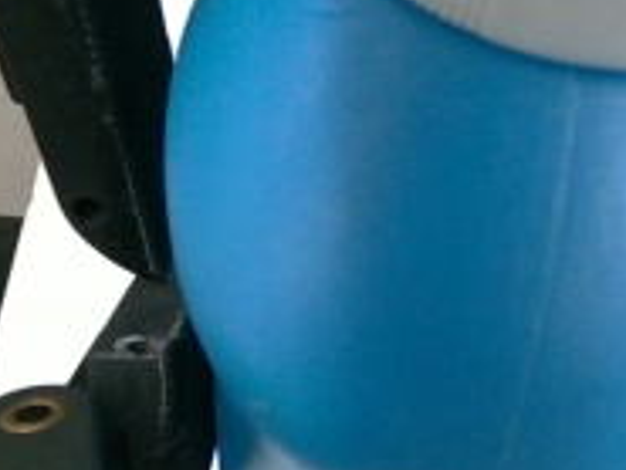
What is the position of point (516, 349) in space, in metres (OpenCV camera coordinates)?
(0.015, 0.008, 0.052)

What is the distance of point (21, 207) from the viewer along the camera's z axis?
3.325 feet

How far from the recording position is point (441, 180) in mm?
50

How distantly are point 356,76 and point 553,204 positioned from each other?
0.016m

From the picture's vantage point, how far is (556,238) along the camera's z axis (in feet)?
0.164

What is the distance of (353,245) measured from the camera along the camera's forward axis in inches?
2.03

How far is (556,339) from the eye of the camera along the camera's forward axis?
5.2 centimetres

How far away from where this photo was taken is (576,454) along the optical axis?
55mm

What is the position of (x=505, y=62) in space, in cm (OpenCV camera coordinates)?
(1.3, -1.1, 4.8)

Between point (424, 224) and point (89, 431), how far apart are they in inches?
1.57

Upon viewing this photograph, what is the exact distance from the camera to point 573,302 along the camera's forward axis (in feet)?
0.168

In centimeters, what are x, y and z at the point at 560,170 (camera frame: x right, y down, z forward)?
(1.6, -0.4, 4.9)

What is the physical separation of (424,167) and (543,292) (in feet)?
0.040

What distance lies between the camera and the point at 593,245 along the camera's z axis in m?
0.050

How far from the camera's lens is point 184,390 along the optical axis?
8.1 cm
